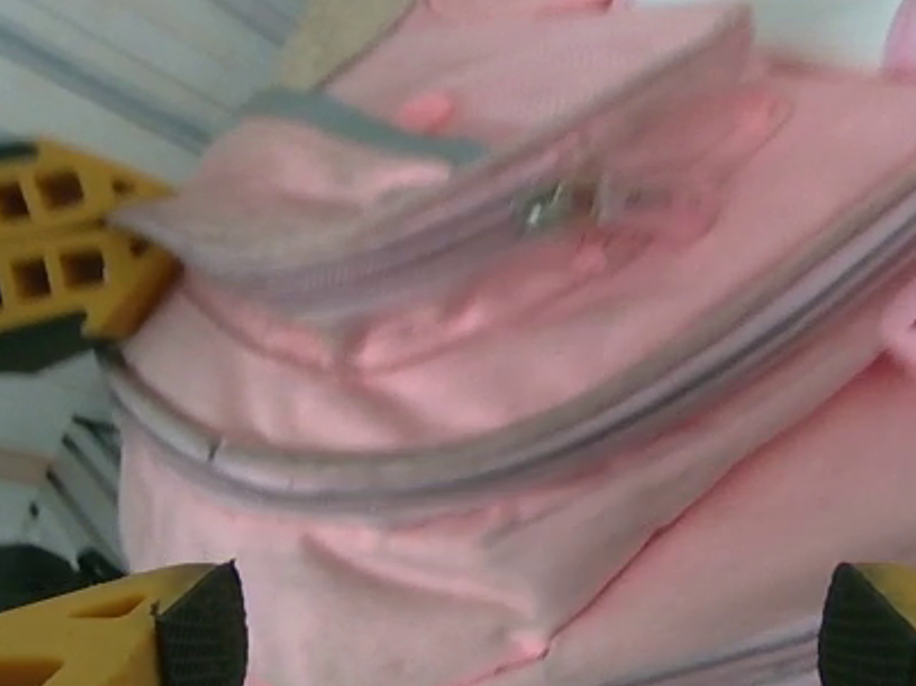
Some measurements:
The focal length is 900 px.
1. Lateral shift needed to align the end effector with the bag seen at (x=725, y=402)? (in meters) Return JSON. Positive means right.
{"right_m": 0.037}
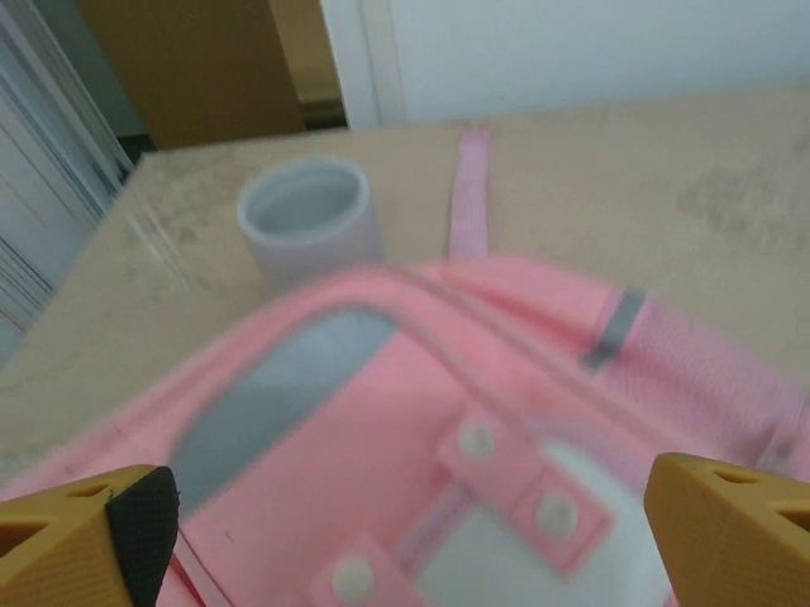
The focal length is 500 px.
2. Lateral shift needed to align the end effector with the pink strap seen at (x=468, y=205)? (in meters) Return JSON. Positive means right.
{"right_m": 0.047}
